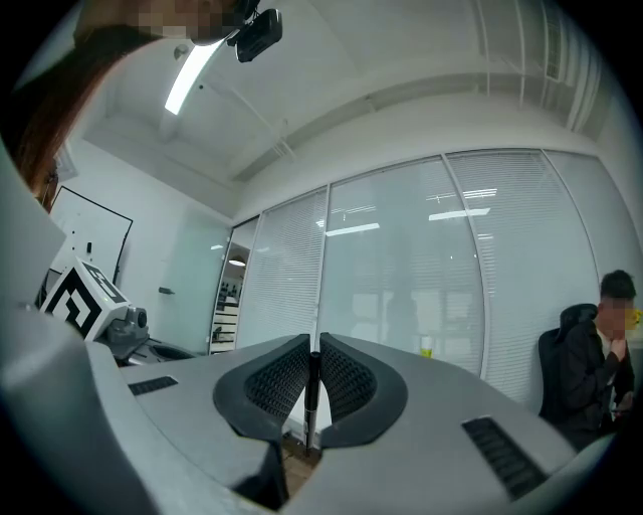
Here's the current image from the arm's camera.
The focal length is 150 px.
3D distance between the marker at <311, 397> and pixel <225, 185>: 344.8 centimetres
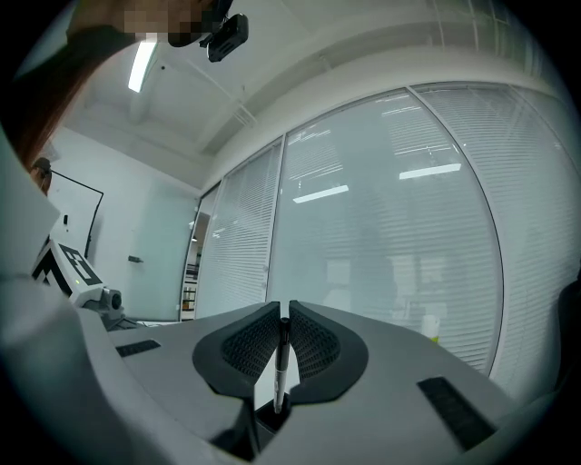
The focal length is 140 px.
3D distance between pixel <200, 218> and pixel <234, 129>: 179.9 centimetres
